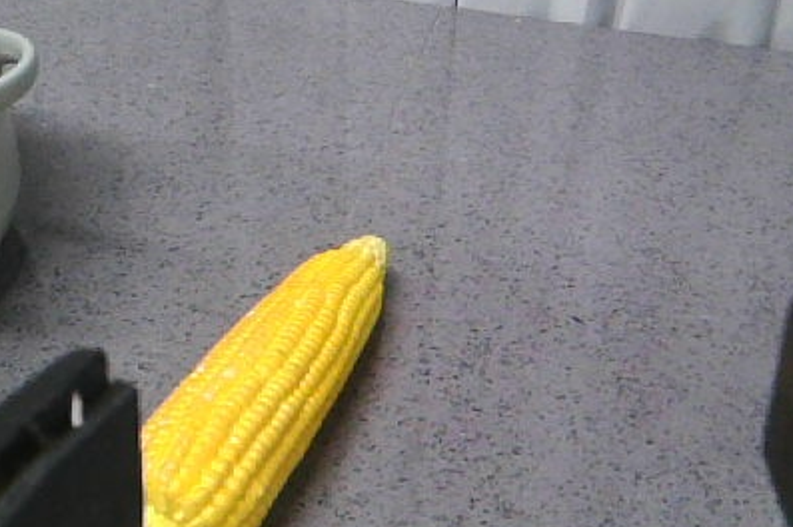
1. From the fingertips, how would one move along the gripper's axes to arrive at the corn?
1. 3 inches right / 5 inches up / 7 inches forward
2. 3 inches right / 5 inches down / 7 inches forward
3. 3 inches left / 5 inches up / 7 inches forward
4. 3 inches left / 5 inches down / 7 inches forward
4. 3 inches left / 5 inches down / 7 inches forward
